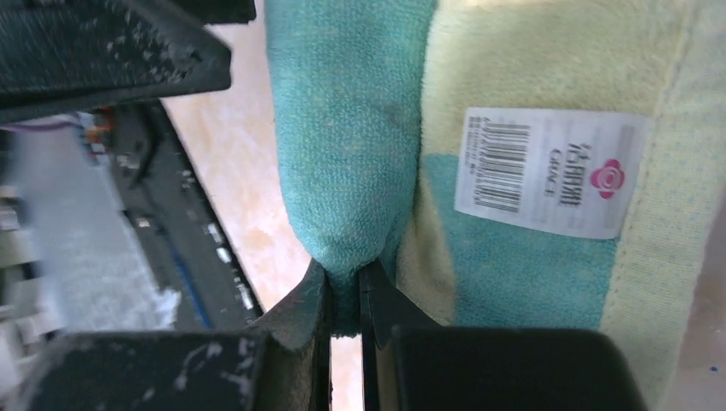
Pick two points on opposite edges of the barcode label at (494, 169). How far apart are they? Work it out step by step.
Physical size ≈ 2.3 cm
Edges: (490, 207), (499, 123)
Apparent size = √((499 - 490)² + (207 - 123)²) = 84 px
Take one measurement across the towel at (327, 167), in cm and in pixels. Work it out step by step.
Physical size ≈ 4.4 cm
Edges: (279, 167), (416, 167)
Apparent size = 416 - 279 = 137 px
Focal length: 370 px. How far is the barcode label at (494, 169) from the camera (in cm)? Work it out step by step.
Distance = focal length · physical size / apparent size = 370 · 2.3 / 84 = 10.1 cm
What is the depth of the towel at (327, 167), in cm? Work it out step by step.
Distance = focal length · physical size / apparent size = 370 · 4.4 / 137 = 11.9 cm
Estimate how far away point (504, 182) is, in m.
0.101
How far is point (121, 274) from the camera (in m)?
0.355
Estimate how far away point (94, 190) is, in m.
0.368
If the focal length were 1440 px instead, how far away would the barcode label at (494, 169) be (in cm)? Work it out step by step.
Distance = focal length · physical size / apparent size = 1440 · 2.3 / 84 = 39.4 cm
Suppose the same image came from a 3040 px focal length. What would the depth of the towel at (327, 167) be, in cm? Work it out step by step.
Distance = focal length · physical size / apparent size = 3040 · 4.4 / 137 = 97.6 cm
